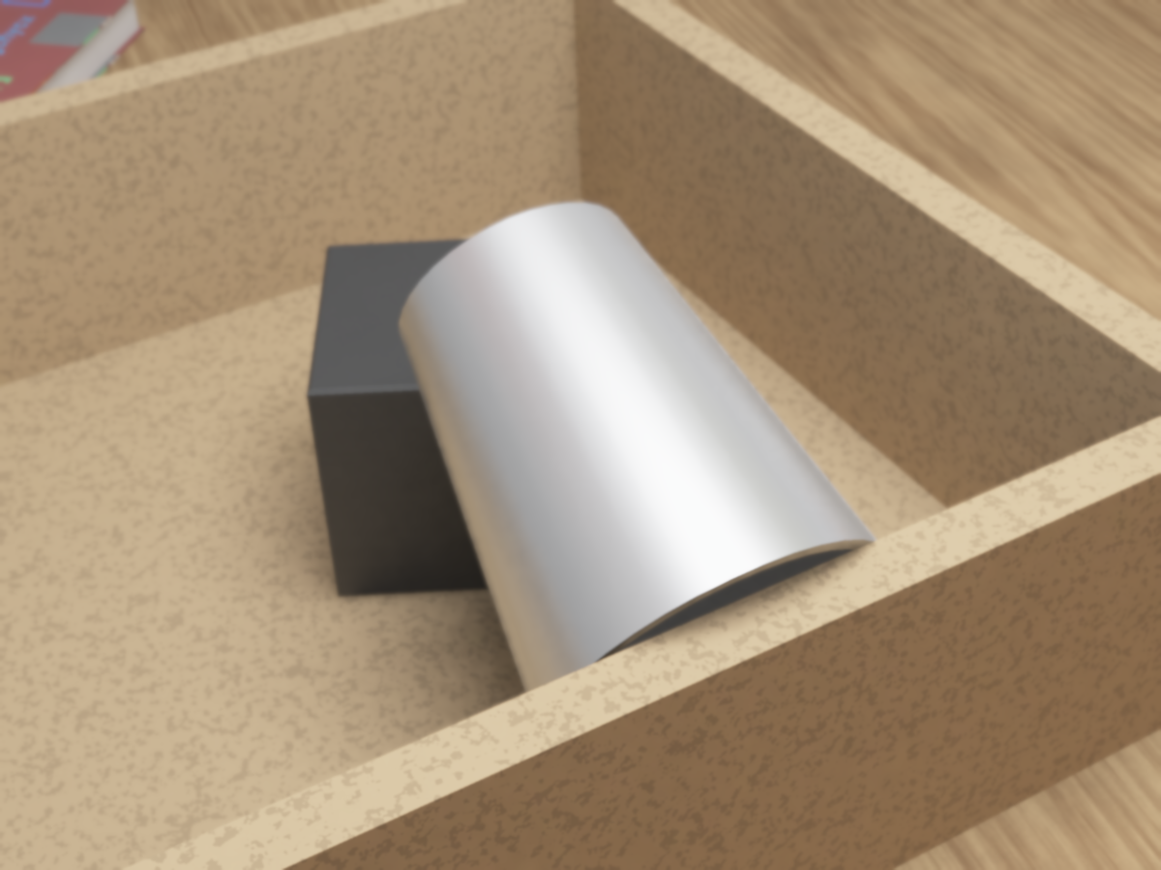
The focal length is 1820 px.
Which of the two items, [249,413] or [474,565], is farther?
[249,413]

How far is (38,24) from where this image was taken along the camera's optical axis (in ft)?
2.066

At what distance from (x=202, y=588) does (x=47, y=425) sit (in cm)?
8.1

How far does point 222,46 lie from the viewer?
474 millimetres

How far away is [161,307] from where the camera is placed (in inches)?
19.40

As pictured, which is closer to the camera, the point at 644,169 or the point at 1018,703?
the point at 1018,703

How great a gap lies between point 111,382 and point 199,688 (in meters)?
0.121

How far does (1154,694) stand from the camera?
365mm

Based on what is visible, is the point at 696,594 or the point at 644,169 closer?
the point at 696,594

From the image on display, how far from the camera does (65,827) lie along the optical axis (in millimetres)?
360

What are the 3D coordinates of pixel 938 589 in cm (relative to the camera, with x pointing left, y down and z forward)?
(-6.0, 2.6, 30.7)

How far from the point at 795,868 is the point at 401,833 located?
9.2 centimetres

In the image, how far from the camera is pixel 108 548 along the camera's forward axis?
1.400 feet

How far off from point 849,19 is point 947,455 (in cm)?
27.3

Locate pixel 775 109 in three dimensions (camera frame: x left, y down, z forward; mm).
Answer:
(-47, -78, 436)

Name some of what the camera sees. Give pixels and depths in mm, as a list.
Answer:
- cup [605, 443]: 305 mm

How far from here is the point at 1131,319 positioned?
1.184 feet

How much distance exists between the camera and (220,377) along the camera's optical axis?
1.576 feet
